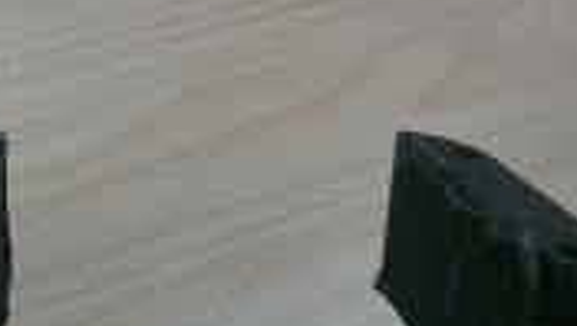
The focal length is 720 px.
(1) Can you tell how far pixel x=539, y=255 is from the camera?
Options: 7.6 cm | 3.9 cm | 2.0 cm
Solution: 7.6 cm
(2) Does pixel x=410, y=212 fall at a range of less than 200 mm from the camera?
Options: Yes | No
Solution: Yes
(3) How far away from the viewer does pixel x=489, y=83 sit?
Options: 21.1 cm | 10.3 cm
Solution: 21.1 cm
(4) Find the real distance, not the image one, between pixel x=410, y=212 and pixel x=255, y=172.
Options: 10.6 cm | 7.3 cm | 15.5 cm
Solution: 7.3 cm
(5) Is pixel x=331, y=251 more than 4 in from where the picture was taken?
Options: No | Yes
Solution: Yes
